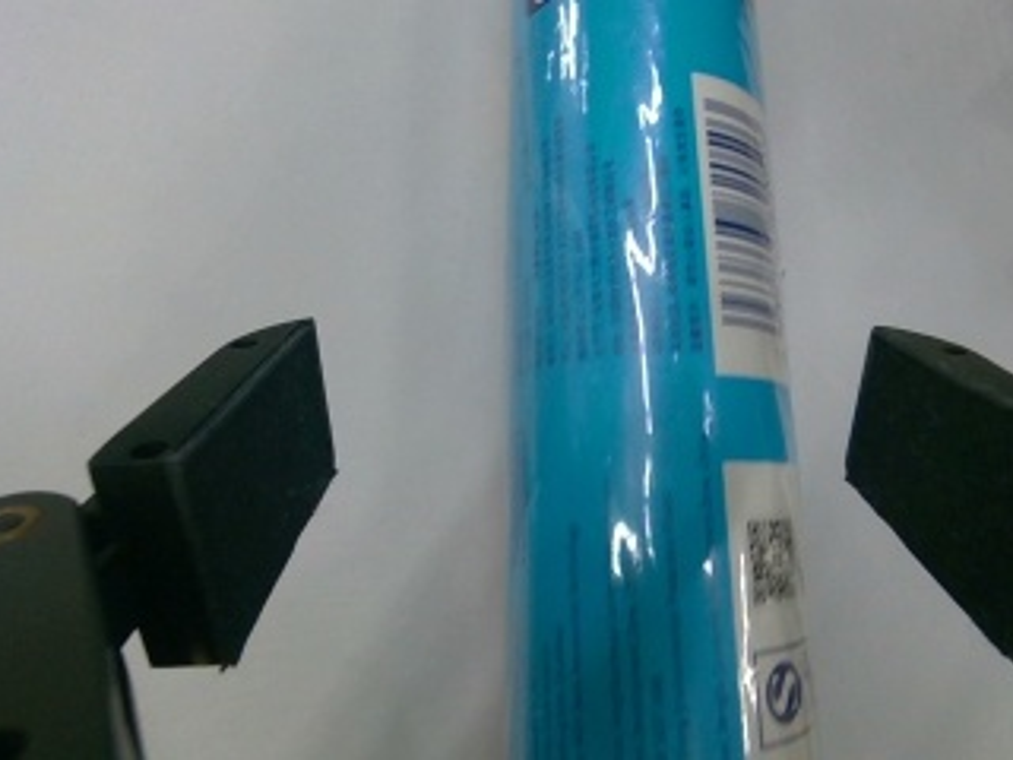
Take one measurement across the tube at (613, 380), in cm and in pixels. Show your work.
Actual size ≈ 5.2 cm
Endpoints: (514, 380), (786, 380)
Apparent size = 786 - 514 = 272 px
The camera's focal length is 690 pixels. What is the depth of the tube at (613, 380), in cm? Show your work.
Distance = focal length * actual size / apparent size = 690 * 5.2 / 272 = 13.2 cm
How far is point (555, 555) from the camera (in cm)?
12.3
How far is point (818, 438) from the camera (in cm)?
17.6
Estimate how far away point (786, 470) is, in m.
0.127
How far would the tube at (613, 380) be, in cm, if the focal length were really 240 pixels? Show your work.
Distance = focal length * actual size / apparent size = 240 * 5.2 / 272 = 4.6 cm
